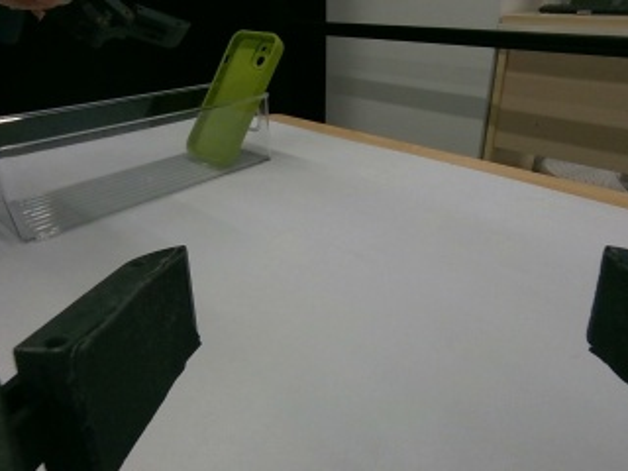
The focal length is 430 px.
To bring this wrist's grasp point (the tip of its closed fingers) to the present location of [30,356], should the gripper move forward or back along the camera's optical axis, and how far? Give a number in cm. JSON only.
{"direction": "back", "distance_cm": 5.0}

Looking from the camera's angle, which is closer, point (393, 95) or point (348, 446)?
point (348, 446)

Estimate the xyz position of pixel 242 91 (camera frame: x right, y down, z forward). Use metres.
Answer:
(-0.078, -0.159, 0.478)

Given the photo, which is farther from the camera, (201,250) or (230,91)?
(230,91)

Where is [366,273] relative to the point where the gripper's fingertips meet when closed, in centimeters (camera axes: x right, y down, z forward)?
(1.7, 2.0, 17.8)

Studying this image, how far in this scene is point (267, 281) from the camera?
11.24 inches

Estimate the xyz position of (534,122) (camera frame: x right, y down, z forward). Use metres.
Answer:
(0.734, -0.376, 1.353)

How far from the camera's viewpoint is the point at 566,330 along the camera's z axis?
22.9 cm

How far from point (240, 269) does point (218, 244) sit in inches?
1.66

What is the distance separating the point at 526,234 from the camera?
325 mm

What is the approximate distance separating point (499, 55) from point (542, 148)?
338 mm

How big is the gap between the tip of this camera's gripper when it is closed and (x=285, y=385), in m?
0.122

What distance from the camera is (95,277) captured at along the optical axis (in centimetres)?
29.9

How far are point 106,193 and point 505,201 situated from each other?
351 millimetres

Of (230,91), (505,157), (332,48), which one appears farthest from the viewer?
(332,48)

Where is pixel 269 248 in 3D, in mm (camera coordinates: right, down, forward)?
(-32, 9, 325)

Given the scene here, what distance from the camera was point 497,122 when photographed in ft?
4.721

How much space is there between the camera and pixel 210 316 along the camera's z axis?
25.8cm

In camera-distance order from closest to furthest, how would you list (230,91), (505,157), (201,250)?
(201,250), (230,91), (505,157)

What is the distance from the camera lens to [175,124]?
0.403 m

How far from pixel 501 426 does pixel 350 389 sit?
6.9cm

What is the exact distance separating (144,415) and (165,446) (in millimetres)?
123

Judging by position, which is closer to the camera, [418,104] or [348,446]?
[348,446]

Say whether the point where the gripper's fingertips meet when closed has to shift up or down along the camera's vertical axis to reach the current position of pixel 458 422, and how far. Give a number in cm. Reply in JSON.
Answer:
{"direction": "down", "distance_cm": 7.6}

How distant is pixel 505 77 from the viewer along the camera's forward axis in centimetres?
136.2

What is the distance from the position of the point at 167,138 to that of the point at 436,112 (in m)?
1.340

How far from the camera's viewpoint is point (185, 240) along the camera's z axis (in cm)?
34.1
